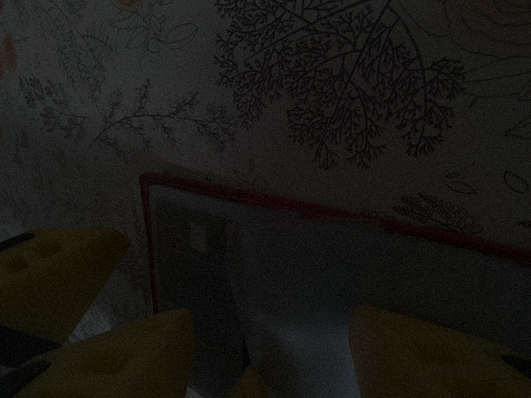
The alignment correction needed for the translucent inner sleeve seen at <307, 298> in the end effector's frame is 1.1cm right and 0.2cm up.
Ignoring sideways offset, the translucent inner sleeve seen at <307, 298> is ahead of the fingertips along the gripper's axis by 0.7cm.
